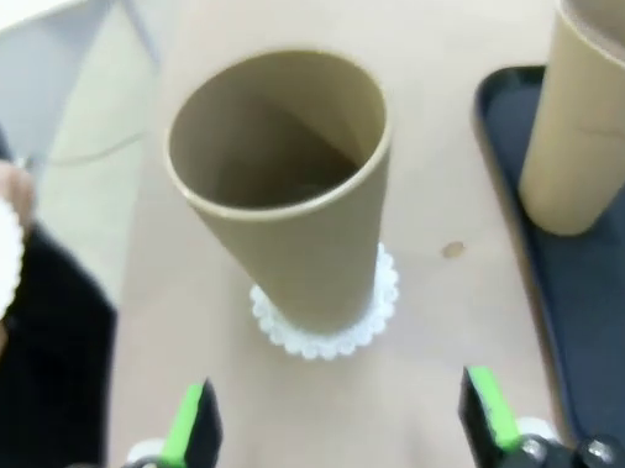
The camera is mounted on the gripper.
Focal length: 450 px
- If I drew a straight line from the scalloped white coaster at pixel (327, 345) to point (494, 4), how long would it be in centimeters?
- about 41.3 cm
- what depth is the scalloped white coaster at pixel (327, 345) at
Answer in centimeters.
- about 27.6 cm
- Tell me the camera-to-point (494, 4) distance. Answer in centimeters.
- about 43.5 cm
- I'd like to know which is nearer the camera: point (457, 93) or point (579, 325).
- point (579, 325)
